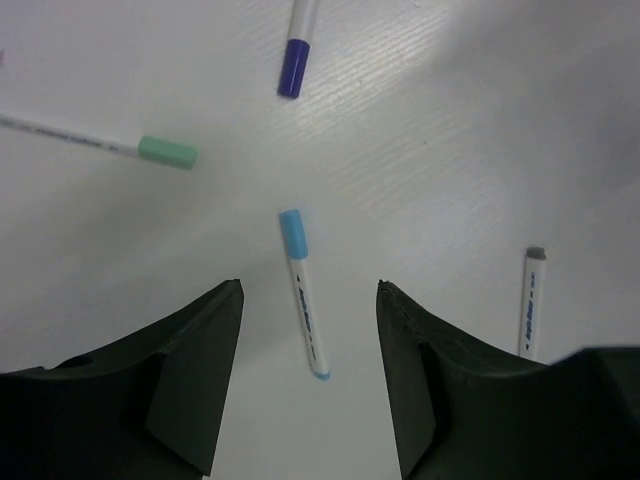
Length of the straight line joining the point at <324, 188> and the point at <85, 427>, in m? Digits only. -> 0.206
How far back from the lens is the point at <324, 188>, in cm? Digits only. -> 25.0
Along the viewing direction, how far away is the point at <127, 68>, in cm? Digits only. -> 21.4
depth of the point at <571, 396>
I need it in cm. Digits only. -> 3.7
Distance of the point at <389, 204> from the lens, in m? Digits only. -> 0.261
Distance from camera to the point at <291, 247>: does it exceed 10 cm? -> yes
